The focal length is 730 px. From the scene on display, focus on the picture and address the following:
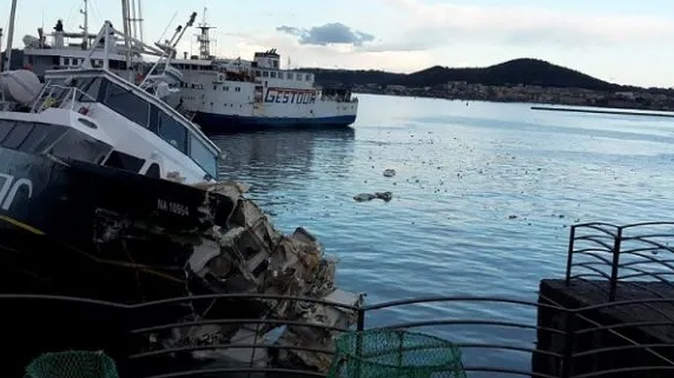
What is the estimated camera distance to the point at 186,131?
61.6 ft

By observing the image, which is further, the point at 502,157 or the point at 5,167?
the point at 502,157

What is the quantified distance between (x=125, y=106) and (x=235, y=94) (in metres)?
55.8

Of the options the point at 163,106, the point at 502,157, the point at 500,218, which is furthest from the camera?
the point at 502,157

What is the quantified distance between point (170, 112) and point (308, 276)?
666cm

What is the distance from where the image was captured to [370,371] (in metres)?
4.67

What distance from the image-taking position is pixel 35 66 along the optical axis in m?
47.7

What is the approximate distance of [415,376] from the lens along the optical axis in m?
4.65

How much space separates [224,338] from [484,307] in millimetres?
8018

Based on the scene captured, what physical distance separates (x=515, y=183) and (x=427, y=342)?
4083 centimetres

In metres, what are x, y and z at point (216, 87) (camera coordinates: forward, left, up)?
(71.42, 11.83, 9.92)

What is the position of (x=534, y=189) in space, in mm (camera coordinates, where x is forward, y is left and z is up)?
(42442, -11423, -4)

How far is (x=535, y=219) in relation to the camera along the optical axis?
32055 millimetres

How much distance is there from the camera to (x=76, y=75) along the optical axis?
720 inches

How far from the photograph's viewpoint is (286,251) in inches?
539

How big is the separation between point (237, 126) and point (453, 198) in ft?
132

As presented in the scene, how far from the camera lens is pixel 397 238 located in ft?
86.3

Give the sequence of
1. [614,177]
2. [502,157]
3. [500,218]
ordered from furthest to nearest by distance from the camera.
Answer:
[502,157] → [614,177] → [500,218]

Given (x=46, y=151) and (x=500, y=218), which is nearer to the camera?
(x=46, y=151)

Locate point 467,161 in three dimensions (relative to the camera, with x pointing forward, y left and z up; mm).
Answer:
(57603, -10238, 2127)

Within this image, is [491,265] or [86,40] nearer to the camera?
[491,265]

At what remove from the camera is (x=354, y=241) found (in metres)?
25.4

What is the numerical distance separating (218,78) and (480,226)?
4633cm
